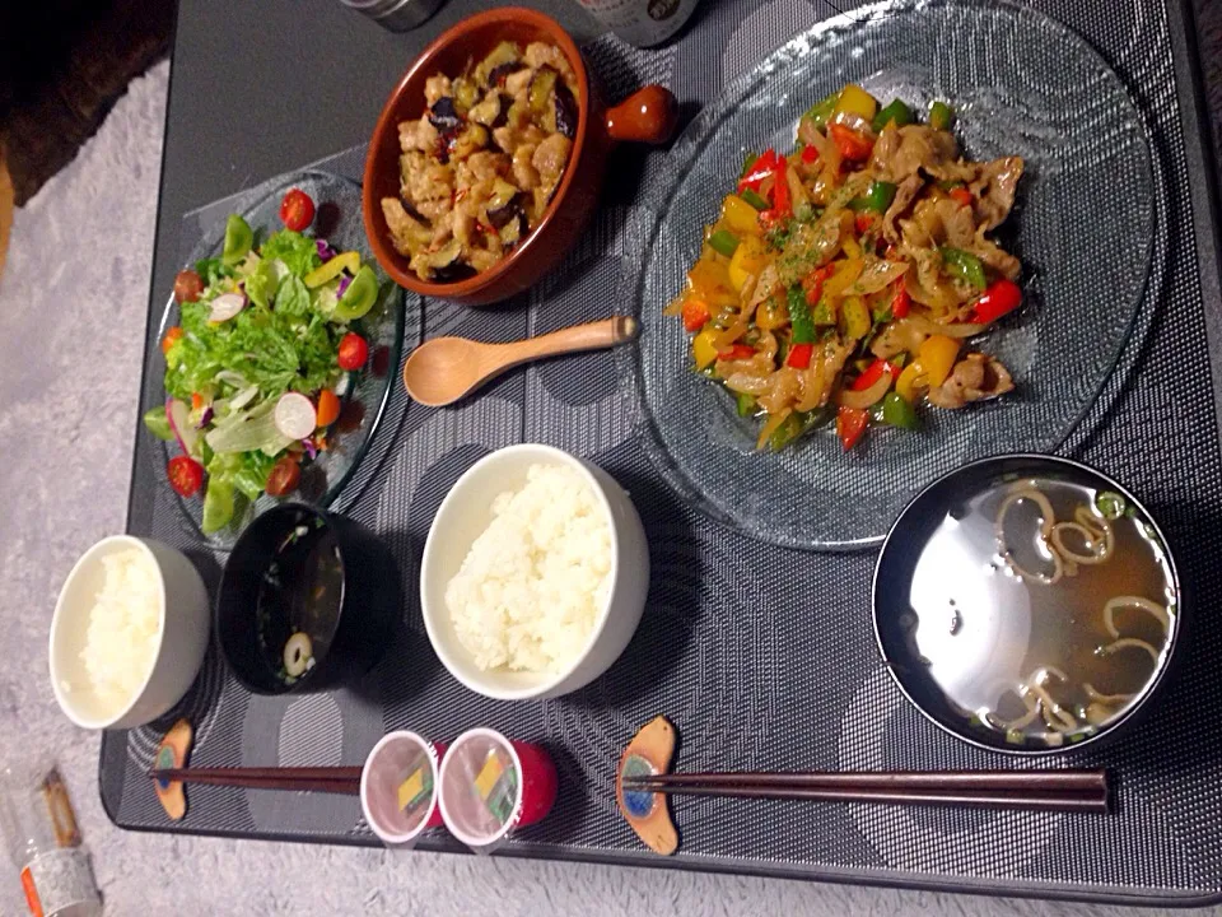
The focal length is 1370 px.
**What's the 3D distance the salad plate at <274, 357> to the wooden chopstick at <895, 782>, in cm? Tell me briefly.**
Around 42.3 centimetres.

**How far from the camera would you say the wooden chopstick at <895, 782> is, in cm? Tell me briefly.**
55.3 centimetres.

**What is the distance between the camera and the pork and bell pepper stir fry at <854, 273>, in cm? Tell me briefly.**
Depth: 58.6 centimetres.

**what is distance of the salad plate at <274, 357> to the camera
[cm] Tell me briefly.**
The camera is 77.8 centimetres from the salad plate at <274, 357>.

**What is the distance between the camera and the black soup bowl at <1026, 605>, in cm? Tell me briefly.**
54.8 centimetres from the camera.

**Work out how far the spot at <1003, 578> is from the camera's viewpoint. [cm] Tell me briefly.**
About 55.4 centimetres from the camera.

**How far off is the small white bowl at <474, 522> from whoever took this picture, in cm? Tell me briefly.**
Maybe 68.0 centimetres.

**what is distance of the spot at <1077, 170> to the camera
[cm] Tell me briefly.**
Roughly 56.4 centimetres from the viewpoint.

